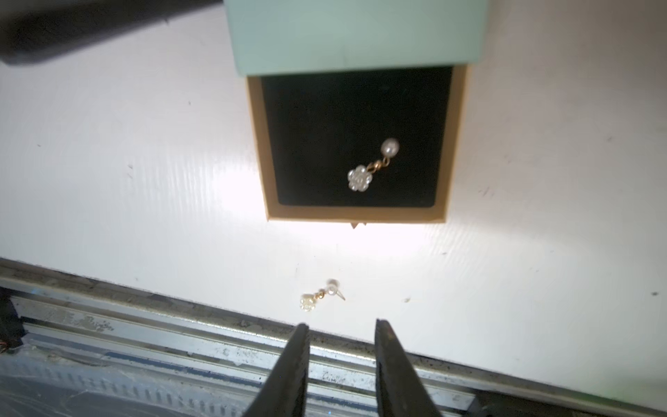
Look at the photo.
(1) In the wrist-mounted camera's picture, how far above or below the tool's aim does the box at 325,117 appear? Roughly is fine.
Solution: You need 7 centimeters up.
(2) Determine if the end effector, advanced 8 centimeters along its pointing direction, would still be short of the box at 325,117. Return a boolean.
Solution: False
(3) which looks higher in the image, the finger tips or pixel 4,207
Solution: In the image, pixel 4,207 appears higher than the finger tips.
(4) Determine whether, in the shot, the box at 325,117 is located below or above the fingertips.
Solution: In the shot, the box at 325,117 is above the fingertips.
